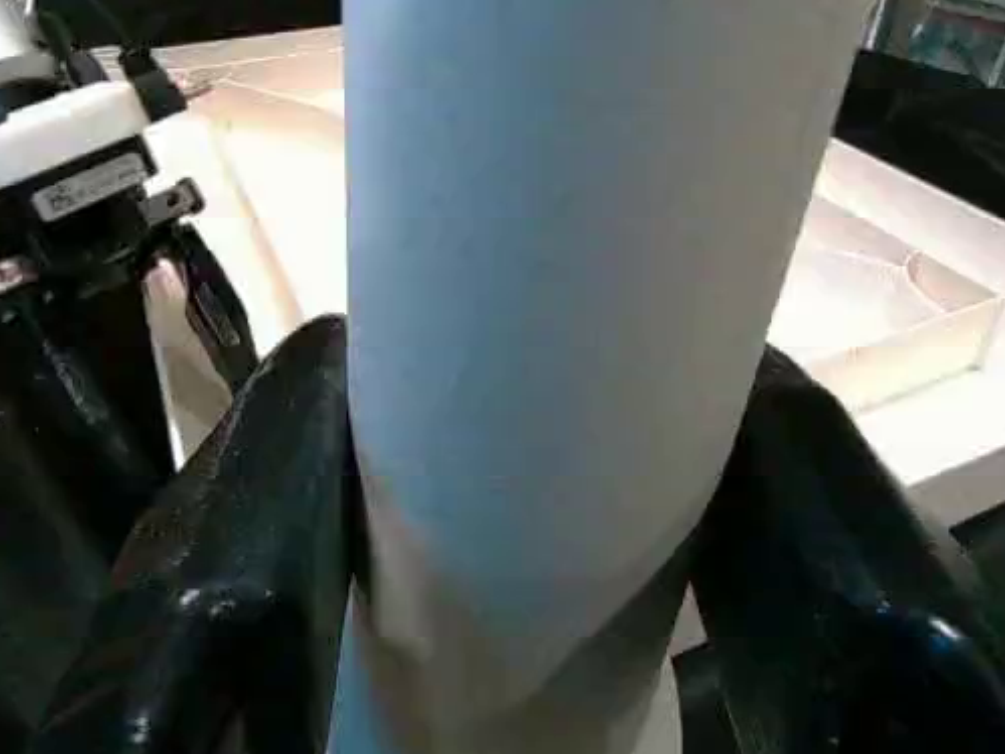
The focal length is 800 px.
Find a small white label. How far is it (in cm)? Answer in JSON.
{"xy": [119, 172], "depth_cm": 28.8}
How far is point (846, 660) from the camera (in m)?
0.062
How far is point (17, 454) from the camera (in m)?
0.284
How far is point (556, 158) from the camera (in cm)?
5.7
